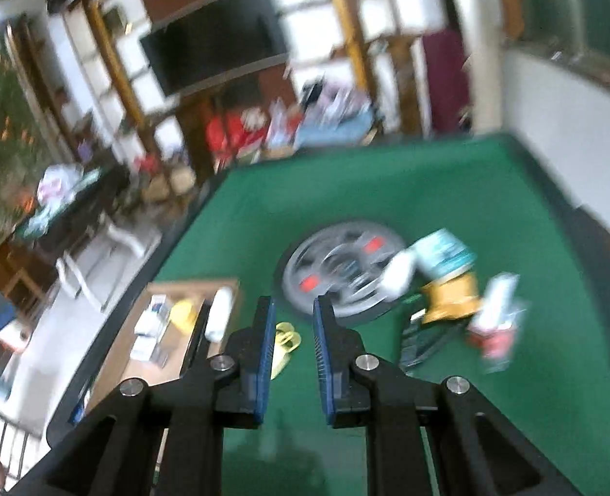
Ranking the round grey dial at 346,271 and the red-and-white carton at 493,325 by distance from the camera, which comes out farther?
the round grey dial

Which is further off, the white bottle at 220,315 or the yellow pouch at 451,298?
the white bottle

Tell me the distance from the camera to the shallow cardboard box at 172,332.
43.6 cm

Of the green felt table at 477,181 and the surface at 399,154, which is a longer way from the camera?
the surface at 399,154

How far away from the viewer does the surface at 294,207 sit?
61.7 cm

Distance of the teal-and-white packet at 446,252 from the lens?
36.5 cm

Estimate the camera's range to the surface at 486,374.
26.7 cm

